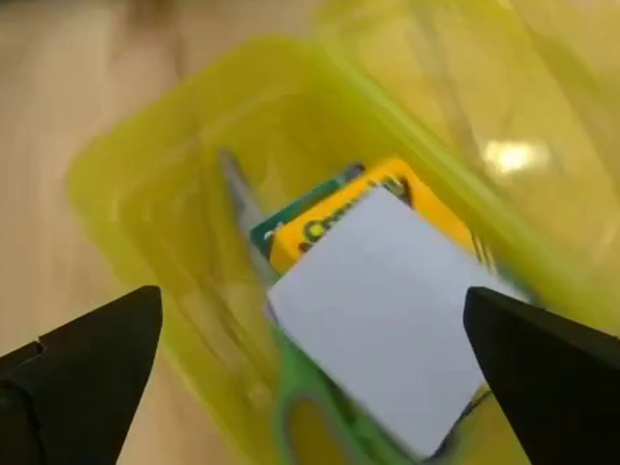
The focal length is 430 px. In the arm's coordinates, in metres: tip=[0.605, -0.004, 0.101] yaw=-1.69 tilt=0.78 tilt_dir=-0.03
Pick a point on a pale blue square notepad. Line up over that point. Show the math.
Pale blue square notepad: pixel (388, 313)
Going straight down, the gripper lands at: (318, 339)
Error right in the image ≈ 0.027 m
Error up in the image ≈ 0.009 m
Image right, in the arm's axes = (cos(yaw), sin(yaw)) = (cos(-1.69), sin(-1.69)) = (-0.119, -0.993)
Image up, in the arm's axes = (-sin(yaw), cos(yaw)) = (0.993, -0.119)
Move = error right × image right + error up × image up = 0.027 × (-0.119, -0.993) + 0.009 × (0.993, -0.119) = (0.006, -0.028) m
Goal = tip + move = (0.605, -0.004) + (0.006, -0.028) = (0.611, -0.032) m
Distance to move = √(0.006² + (-0.028)²) = 0.029 m
Lined up already (within 0.02 m)? 0.029 ≥ 0.02, so no
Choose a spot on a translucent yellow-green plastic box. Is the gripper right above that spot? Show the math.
Translucent yellow-green plastic box: pixel (162, 187)
Going straight down, the gripper lands at: (318, 339)
Error right in the image ≈ -0.080 m
Error up in the image ≈ 0.088 m
Image right, in the arm's axes = (cos(yaw), sin(yaw)) = (cos(-1.69), sin(-1.69)) = (-0.119, -0.993)
Image up, in the arm's axes = (-sin(yaw), cos(yaw)) = (0.993, -0.119)
Move = error right × image right + error up × image up = -0.080 × (-0.119, -0.993) + 0.088 × (0.993, -0.119) = (0.097, 0.069) m
Goal = tip + move = (0.605, -0.004) + (0.097, 0.069) = (0.702, 0.065) m
Distance to move = √(0.097² + 0.069²) = 0.119 m
Lined up (within 0.02 m)? 0.119 ≥ 0.02, so no
